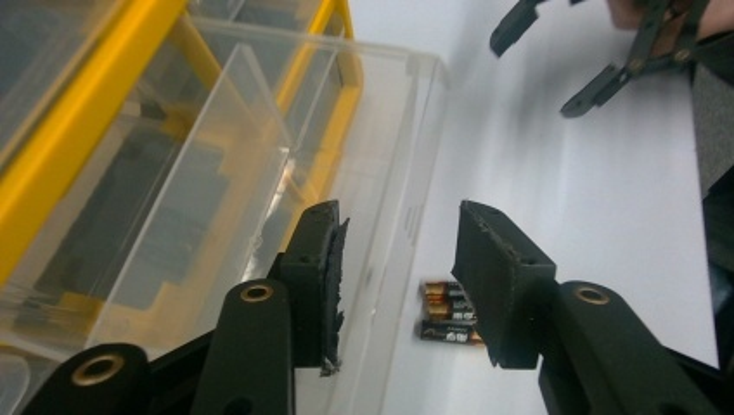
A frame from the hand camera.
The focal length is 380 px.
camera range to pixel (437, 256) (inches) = 11.8
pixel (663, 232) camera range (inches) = 11.3
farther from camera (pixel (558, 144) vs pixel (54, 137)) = pixel (558, 144)
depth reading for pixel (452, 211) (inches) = 12.3
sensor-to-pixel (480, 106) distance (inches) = 13.7
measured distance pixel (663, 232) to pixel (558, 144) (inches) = 4.1
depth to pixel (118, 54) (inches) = 4.8
